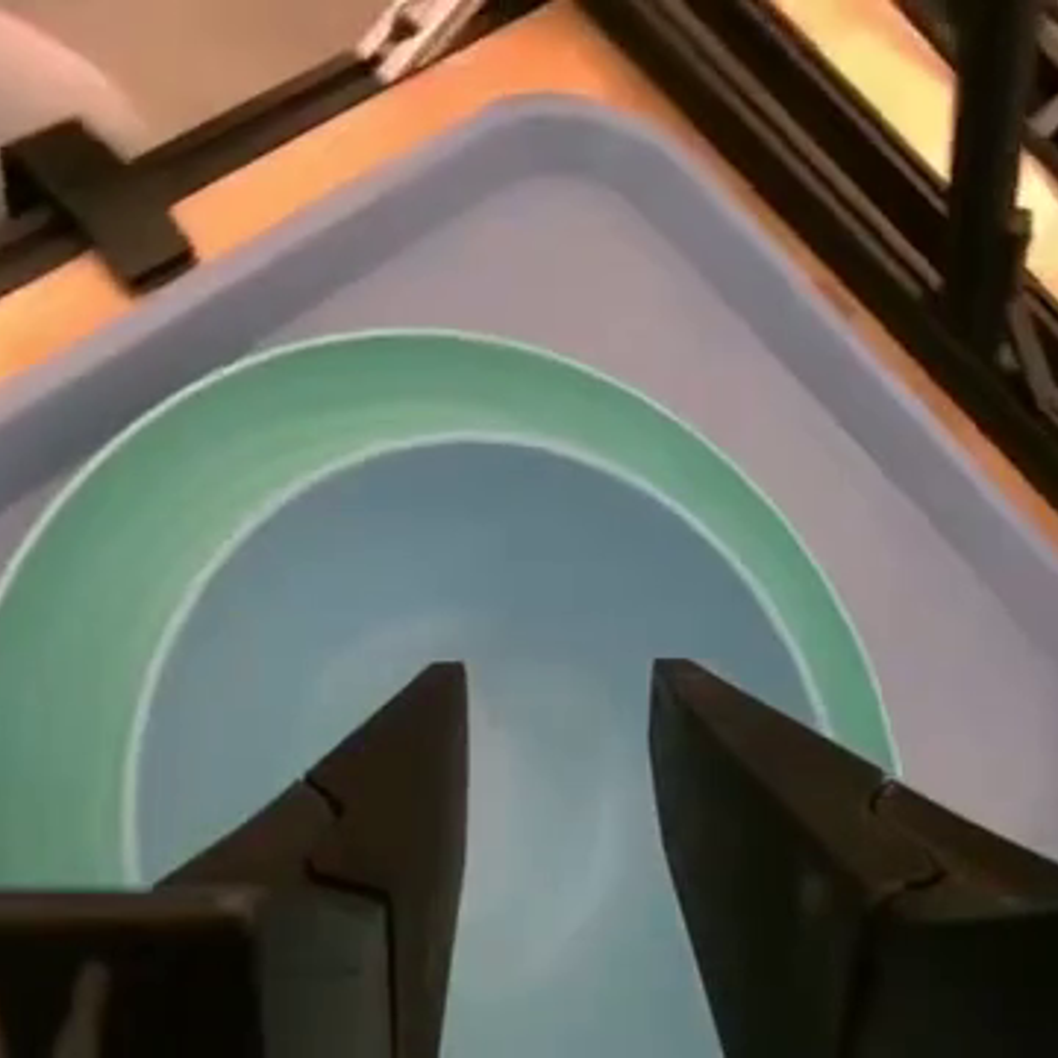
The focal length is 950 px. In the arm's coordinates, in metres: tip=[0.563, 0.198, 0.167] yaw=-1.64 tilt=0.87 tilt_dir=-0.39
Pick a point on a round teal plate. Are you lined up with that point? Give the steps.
Round teal plate: pixel (42, 653)
Where the gripper would land, going straight down: (287, 858)
Error right in the picture: about -0.065 m
Error up in the picture: about 0.038 m
Picture right, in the arm's axes = (cos(yaw), sin(yaw)) = (cos(-1.64), sin(-1.64)) = (-0.069, -0.998)
Picture up, in the arm's axes = (-sin(yaw), cos(yaw)) = (0.998, -0.069)
Move = error right * picture right + error up * picture up = -0.065 * (-0.069, -0.998) + 0.038 * (0.998, -0.069) = (0.042, 0.062) m
New position = tip + move = (0.563, 0.198) + (0.042, 0.062) = (0.605, 0.260) m
Length of the move = sqrt(0.042^2 + 0.062^2) = 0.075 m
Lined up (within 0.02 m)? 0.075 >= 0.02, so no
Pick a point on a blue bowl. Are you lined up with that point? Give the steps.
Blue bowl: pixel (404, 574)
Where the gripper would land, going straight down: (287, 858)
Error right in the picture: about 0.011 m
Error up in the picture: about 0.057 m
Picture right, in the arm's axes = (cos(yaw), sin(yaw)) = (cos(-1.64), sin(-1.64)) = (-0.069, -0.998)
Picture up, in the arm's axes = (-sin(yaw), cos(yaw)) = (0.998, -0.069)
Move = error right * picture right + error up * picture up = 0.011 * (-0.069, -0.998) + 0.057 * (0.998, -0.069) = (0.056, -0.015) m
New position = tip + move = (0.563, 0.198) + (0.056, -0.015) = (0.619, 0.183) m
Length of the move = sqrt(0.056^2 + (-0.015)^2) = 0.058 m
Lined up (within 0.02 m)? 0.058 >= 0.02, so no
